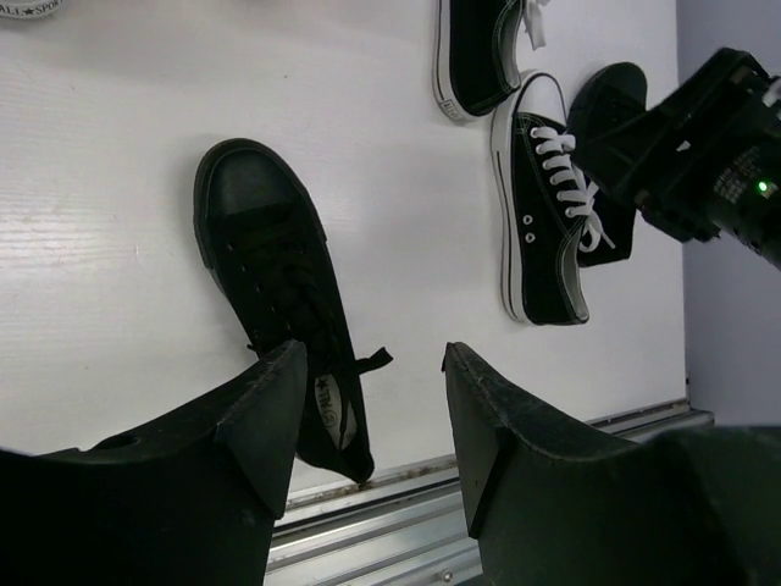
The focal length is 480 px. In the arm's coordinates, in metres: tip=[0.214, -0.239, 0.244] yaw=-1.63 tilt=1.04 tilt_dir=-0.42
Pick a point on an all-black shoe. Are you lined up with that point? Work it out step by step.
All-black shoe: at (259, 231)
Spot straight below the gripper: (221, 336)
Offset right in the image ≈ 0.013 m
Offset up in the image ≈ 0.071 m
Image right, in the arm's axes = (cos(yaw), sin(yaw)) = (cos(-1.63), sin(-1.63)) = (-0.059, -0.998)
Image up, in the arm's axes = (-sin(yaw), cos(yaw)) = (0.998, -0.059)
Move = offset right · image right + offset up · image up = 0.013 · (-0.059, -0.998) + 0.071 · (0.998, -0.059) = (0.070, -0.017) m
Target = tip + move = (0.214, -0.239) + (0.070, -0.017) = (0.284, -0.256) m
Distance to move = √(0.070² + (-0.017)²) = 0.072 m
Lined up (within 0.02 m)? 0.072 ≥ 0.02, so no
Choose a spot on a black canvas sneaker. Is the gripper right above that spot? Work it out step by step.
Black canvas sneaker: at (476, 70)
Spot straight below the gripper: (221, 336)
Offset right in the image ≈ 0.198 m
Offset up in the image ≈ 0.228 m
Image right, in the arm's axes = (cos(yaw), sin(yaw)) = (cos(-1.63), sin(-1.63)) = (-0.059, -0.998)
Image up, in the arm's axes = (-sin(yaw), cos(yaw)) = (0.998, -0.059)
Move = offset right · image right + offset up · image up = 0.198 · (-0.059, -0.998) + 0.228 · (0.998, -0.059) = (0.216, -0.211) m
Target = tip + move = (0.214, -0.239) + (0.216, -0.211) = (0.430, -0.450) m
Distance to move = √(0.216² + (-0.211)²) = 0.302 m
Lined up (within 0.02 m)? 0.302 ≥ 0.02, so no
